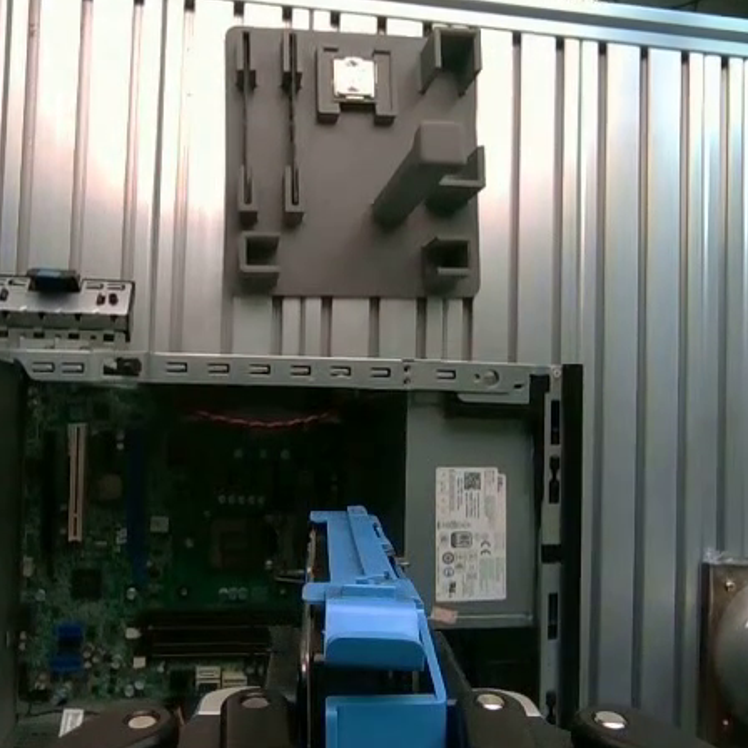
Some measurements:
direct distance the grey fixture plate located at (x=354, y=157)–the motherboard located at (x=172, y=543): 34 cm
width of the grey fixture plate located at (x=354, y=157) in scene: 21 cm
the blue rail located at (x=363, y=631) compared to the grey fixture plate located at (x=354, y=157), nearer: The blue rail
